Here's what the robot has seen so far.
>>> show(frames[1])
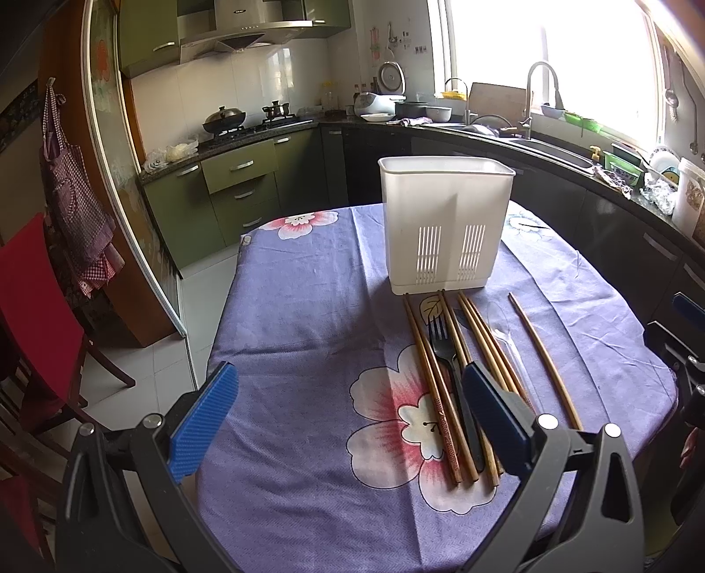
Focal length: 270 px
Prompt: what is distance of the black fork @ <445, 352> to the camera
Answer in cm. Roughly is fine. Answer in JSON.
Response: {"result_cm": 26}

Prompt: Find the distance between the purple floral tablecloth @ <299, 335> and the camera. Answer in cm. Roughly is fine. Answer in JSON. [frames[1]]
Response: {"result_cm": 30}

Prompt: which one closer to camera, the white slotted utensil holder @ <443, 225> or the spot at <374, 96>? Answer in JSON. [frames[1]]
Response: {"result": "white slotted utensil holder @ <443, 225>"}

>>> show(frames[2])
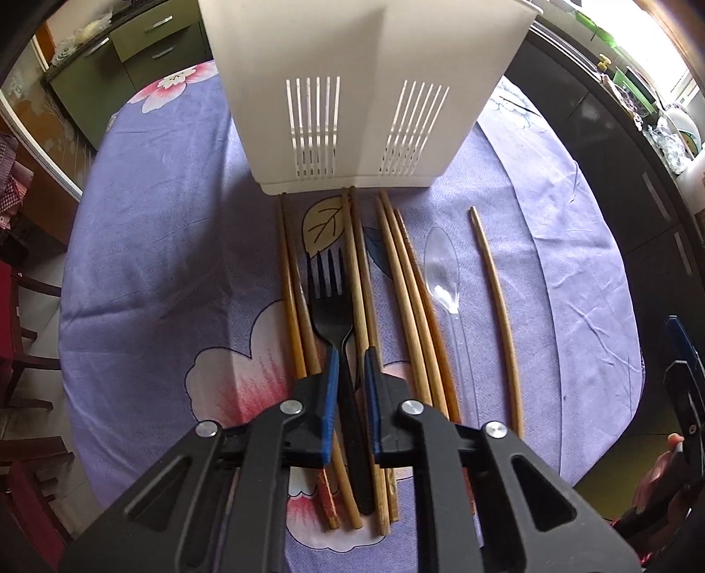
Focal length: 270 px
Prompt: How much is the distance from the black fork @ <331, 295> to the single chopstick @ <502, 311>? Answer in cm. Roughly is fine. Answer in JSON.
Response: {"result_cm": 12}

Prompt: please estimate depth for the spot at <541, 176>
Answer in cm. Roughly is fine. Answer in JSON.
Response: {"result_cm": 21}

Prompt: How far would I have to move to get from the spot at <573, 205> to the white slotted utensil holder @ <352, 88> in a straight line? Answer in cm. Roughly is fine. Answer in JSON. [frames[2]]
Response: {"result_cm": 27}

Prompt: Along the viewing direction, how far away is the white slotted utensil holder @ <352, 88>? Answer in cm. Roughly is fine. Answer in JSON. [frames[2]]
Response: {"result_cm": 10}

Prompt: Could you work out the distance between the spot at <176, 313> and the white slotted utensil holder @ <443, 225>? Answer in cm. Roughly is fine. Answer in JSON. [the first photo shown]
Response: {"result_cm": 136}

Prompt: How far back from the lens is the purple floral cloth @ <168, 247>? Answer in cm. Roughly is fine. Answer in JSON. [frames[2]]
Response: {"result_cm": 16}

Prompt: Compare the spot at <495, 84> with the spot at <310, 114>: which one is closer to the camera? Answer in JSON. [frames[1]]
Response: {"result": "spot at <495, 84>"}

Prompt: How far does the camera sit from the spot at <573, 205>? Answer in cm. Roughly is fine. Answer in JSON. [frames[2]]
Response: {"result_cm": 21}

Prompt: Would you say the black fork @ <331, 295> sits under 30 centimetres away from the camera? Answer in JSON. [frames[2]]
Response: {"result": true}

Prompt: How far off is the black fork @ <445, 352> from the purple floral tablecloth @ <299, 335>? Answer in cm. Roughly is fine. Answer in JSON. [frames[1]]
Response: {"result_cm": 16}

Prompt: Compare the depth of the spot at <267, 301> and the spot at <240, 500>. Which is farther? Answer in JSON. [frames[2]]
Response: {"result": "spot at <267, 301>"}

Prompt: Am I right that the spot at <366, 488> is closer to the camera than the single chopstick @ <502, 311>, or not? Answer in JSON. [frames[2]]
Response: {"result": true}

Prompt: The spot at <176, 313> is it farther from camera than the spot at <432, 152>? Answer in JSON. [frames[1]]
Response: {"result": true}

